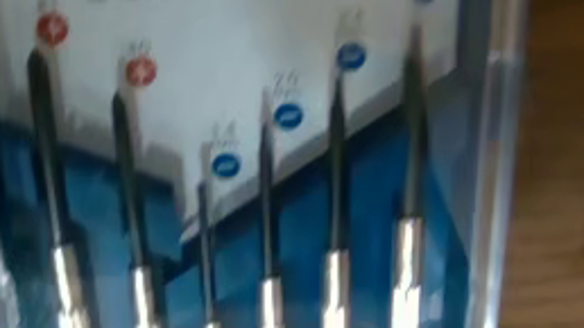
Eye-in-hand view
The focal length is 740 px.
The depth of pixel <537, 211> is 125mm.
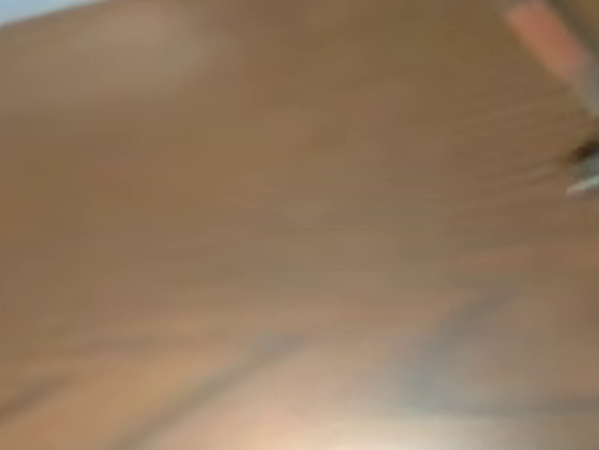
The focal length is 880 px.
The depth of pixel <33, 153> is 394mm.
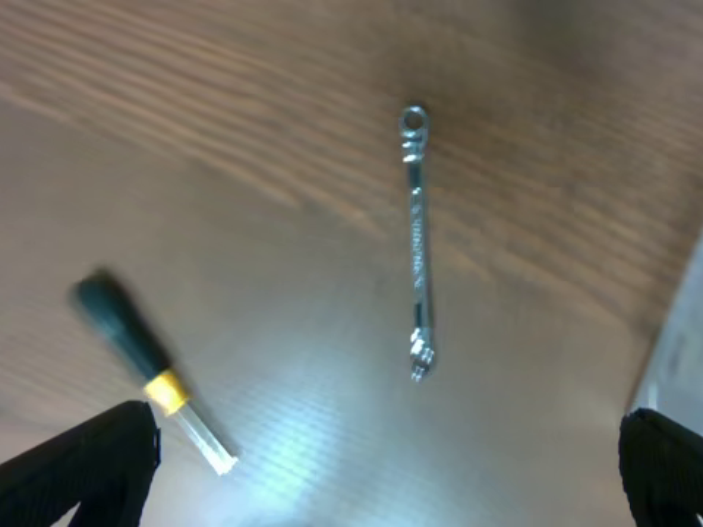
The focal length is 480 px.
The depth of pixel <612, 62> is 284mm.
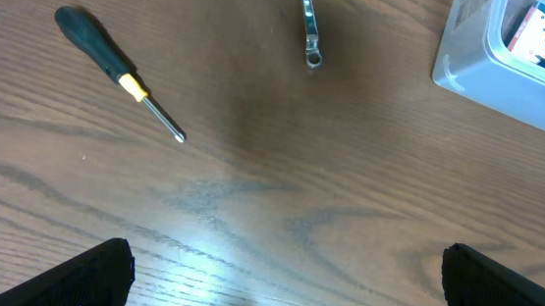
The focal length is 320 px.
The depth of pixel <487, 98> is 282mm.
